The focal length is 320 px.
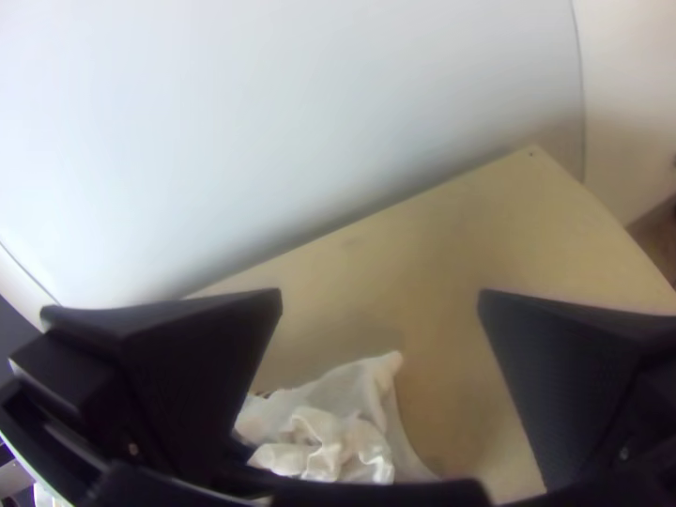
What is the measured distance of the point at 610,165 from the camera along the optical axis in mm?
656

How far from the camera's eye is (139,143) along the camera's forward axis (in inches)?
20.92

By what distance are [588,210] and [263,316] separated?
375mm

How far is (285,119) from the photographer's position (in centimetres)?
53.5

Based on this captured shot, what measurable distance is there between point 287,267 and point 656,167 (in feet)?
4.007

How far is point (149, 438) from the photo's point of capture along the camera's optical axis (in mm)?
47

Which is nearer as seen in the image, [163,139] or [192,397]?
[192,397]

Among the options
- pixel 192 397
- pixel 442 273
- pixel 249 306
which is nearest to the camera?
pixel 192 397

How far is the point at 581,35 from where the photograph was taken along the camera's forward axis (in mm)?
408

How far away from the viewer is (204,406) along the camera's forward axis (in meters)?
0.066

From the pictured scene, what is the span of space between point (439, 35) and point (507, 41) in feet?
0.466

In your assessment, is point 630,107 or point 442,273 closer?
point 442,273

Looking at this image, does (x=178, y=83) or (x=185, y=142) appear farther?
(x=185, y=142)

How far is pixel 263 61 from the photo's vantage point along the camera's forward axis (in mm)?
458

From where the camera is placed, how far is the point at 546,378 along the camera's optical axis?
0.206 feet

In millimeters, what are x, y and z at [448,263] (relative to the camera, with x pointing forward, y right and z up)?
(356, 126, -13)

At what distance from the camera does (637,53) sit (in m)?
0.406

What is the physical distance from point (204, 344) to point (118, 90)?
636mm

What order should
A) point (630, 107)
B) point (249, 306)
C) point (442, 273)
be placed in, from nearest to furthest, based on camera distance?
1. point (249, 306)
2. point (442, 273)
3. point (630, 107)

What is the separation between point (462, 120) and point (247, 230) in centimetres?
51.3

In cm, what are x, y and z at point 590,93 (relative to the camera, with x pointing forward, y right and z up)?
(50.4, 57.4, 35.9)

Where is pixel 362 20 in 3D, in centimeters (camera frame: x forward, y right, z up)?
(41.9, 2.8, 37.2)

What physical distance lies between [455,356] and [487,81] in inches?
19.90
